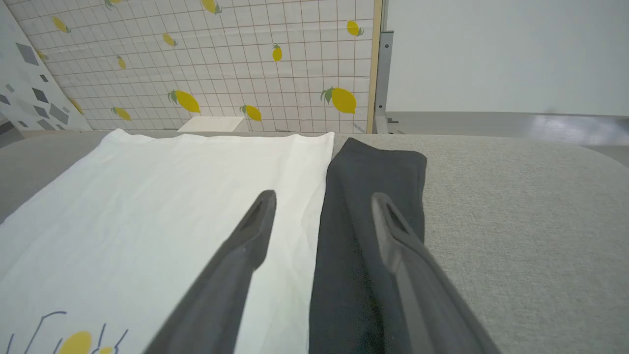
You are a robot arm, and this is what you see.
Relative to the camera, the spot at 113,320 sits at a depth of 16.3cm.
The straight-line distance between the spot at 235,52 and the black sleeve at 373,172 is 71.9cm.
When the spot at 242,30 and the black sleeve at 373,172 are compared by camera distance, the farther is the spot at 242,30.
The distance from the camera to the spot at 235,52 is 77.1cm.
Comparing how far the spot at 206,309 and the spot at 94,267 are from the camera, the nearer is the spot at 206,309.
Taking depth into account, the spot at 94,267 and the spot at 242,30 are 74.1cm apart.
